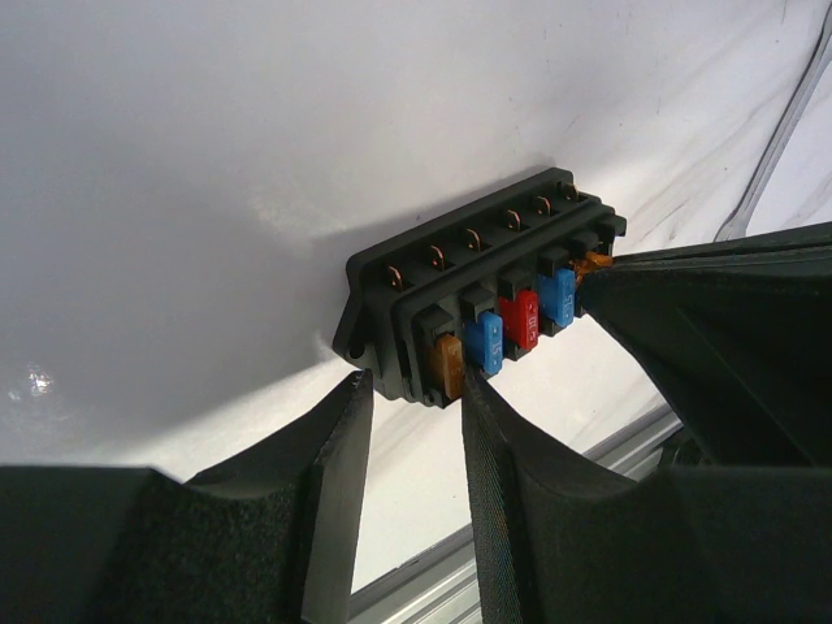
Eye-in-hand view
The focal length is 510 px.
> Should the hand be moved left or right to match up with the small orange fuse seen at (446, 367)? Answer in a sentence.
Relative to the end effector, the small orange fuse seen at (446, 367) falls on the right.
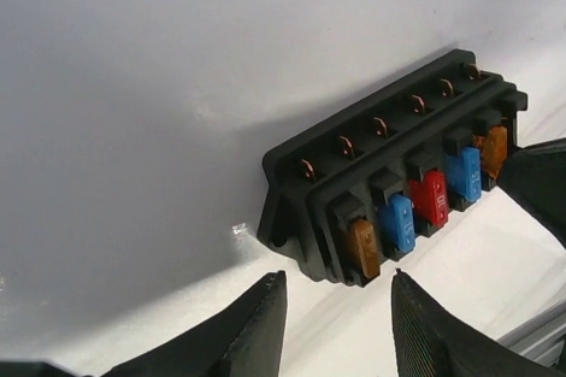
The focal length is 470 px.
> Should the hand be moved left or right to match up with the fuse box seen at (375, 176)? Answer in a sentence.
Relative to the end effector, the fuse box seen at (375, 176) falls on the right.
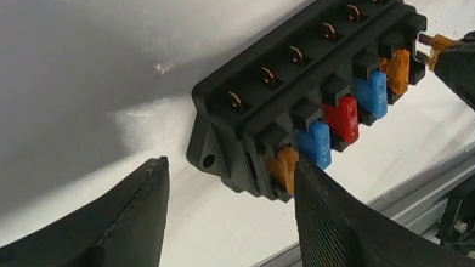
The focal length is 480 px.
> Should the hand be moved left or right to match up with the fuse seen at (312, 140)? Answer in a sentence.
Relative to the end effector, the fuse seen at (312, 140) falls on the right.
